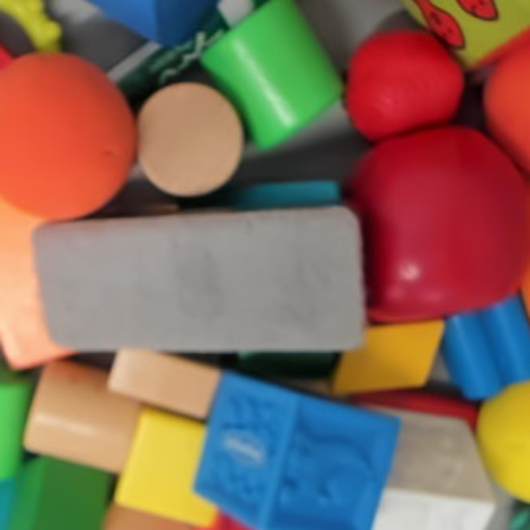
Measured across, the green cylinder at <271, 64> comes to 4.0 cm.
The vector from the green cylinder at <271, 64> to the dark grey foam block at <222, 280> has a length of 8.8 cm.
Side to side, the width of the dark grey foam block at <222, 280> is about 5.2 cm.
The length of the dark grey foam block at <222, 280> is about 12.5 cm.
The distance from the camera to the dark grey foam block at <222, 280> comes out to 29.8 cm.
